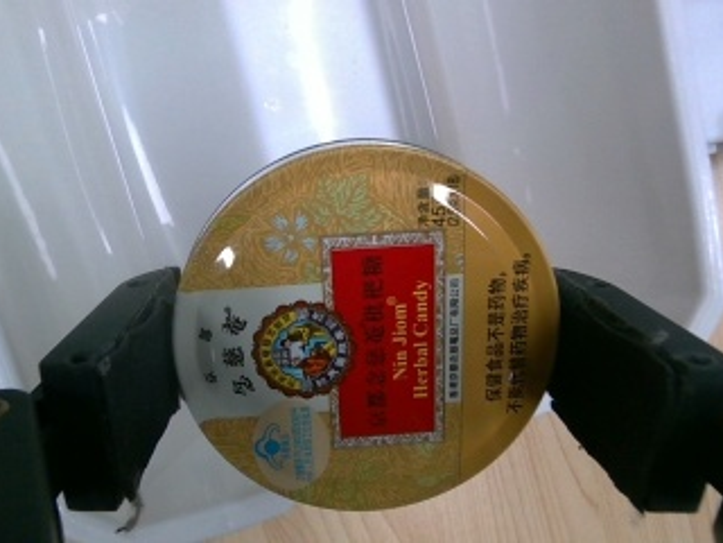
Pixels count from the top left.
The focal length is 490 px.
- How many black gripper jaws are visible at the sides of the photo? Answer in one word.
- Two
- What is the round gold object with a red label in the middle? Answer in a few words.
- A tin of herbal candy
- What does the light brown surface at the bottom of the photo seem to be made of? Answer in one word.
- Wood
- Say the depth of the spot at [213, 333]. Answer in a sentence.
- It's roughly 3.1 in from the lens.
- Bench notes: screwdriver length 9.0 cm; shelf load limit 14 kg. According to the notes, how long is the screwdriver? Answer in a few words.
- 9.0 cm
